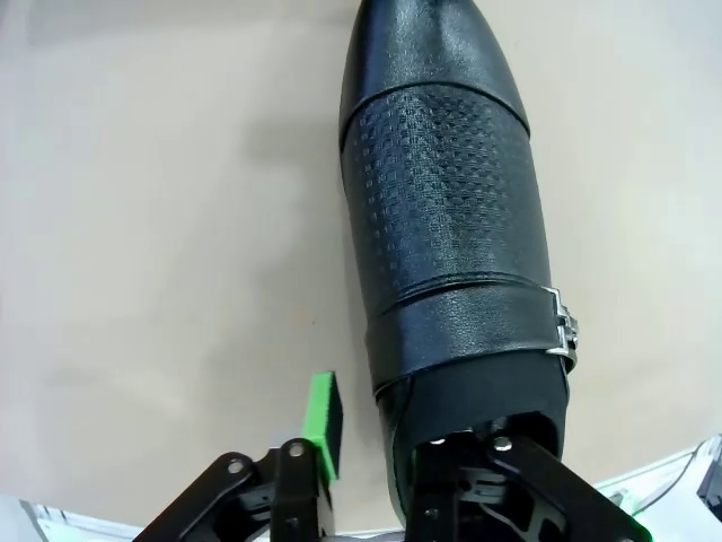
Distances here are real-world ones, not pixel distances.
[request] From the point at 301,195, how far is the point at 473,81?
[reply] The estimated distance from the point at 473,81 to the point at 301,195 is 9.0 centimetres.
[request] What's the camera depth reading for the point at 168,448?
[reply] The distance between the lens and the point at 168,448 is 20.5 centimetres.
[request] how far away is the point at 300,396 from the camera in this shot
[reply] The depth of the point at 300,396 is 20.7 centimetres.
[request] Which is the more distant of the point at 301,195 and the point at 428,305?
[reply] Between the point at 428,305 and the point at 301,195, the one that lies farther from the camera is the point at 301,195.
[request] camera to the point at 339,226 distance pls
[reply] The distance from the camera to the point at 339,226 is 18.9 centimetres.
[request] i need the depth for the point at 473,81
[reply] The camera depth at the point at 473,81 is 13.9 centimetres.
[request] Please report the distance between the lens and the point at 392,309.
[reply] The distance between the lens and the point at 392,309 is 12.7 centimetres.
